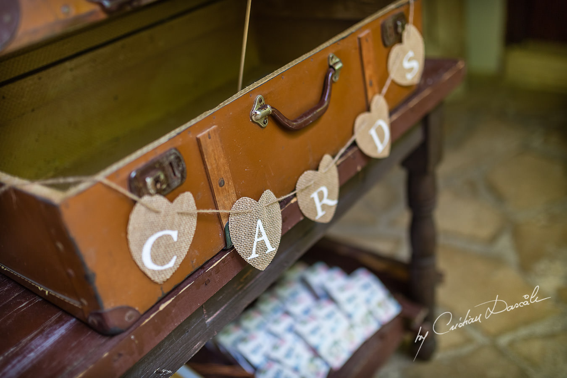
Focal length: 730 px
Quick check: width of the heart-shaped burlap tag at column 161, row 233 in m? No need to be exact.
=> Something like 0.1m.
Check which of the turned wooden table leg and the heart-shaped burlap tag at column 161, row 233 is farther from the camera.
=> The farther one is the turned wooden table leg.
